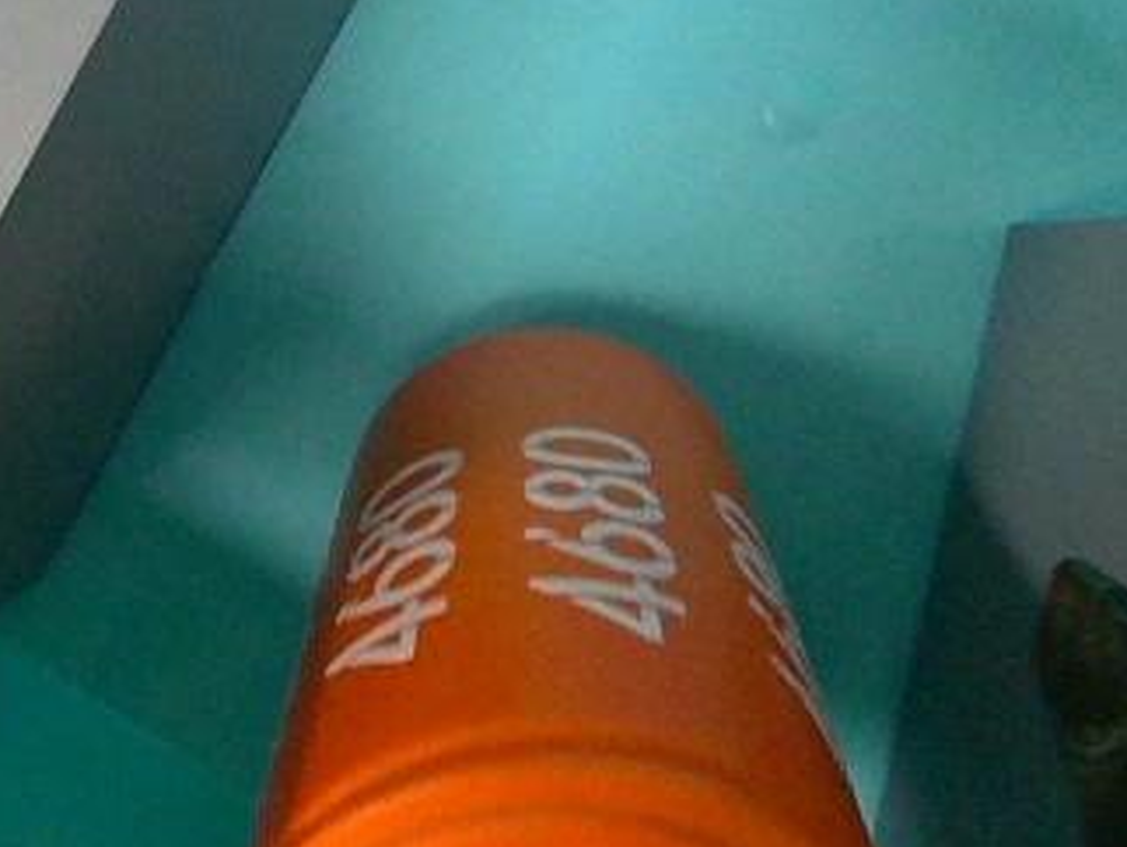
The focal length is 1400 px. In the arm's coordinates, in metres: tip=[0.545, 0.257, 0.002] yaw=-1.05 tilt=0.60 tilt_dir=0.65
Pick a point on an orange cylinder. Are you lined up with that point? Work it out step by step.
Orange cylinder: pixel (586, 771)
Spot straight below the gripper: (468, 595)
Gap right in the picture ≈ 0.007 m
Gap up in the picture ≈ -0.006 m
Picture right, in the arm's axes = (cos(yaw), sin(yaw)) = (cos(-1.05), sin(-1.05)) = (0.498, -0.867)
Picture up, in the arm's axes = (-sin(yaw), cos(yaw)) = (0.867, 0.498)
Move = gap right × picture right + gap up × picture up = 0.007 × (0.498, -0.867) + (-0.006) × (0.867, 0.498) = (-0.002, -0.009) m
Goal = tip + move = (0.545, 0.257) + (-0.002, -0.009) = (0.543, 0.248) m
Length of the move = √((-0.002)² + (-0.009)²) = 0.009 m
Lined up (within 0.02 m)? 0.009 < 0.02, so yes
